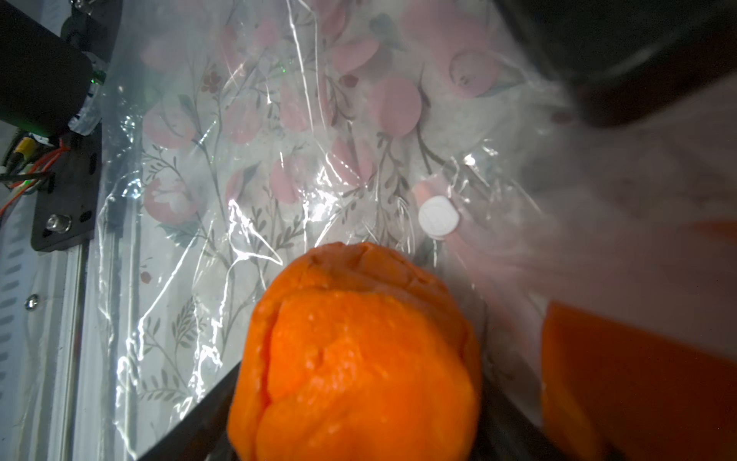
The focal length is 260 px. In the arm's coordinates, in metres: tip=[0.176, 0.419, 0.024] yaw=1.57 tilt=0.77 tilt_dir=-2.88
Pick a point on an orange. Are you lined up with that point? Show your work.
Orange: pixel (359, 380)
Where the gripper would land if it went straight down: (359, 373)
Gap right in the picture ~ 0.010 m
Gap up in the picture ~ 0.009 m (measured parallel to the ground, though from here the point appears below the landing spot)
Picture right, in the arm's axes = (cos(yaw), sin(yaw)) = (cos(1.57), sin(1.57)) = (0.001, 1.000)
Picture up, in the arm's axes = (-sin(yaw), cos(yaw)) = (-1.000, 0.001)
Move = gap right * picture right + gap up * picture up = 0.010 * (0.001, 1.000) + 0.009 * (-1.000, 0.001) = (-0.009, 0.010) m
Target = tip + move = (0.176, 0.419) + (-0.009, 0.010) = (0.167, 0.429) m
Length of the move = sqrt((-0.009)**2 + 0.010**2) = 0.013 m
Lined up (within 0.02 m)? 0.013 < 0.02, so yes
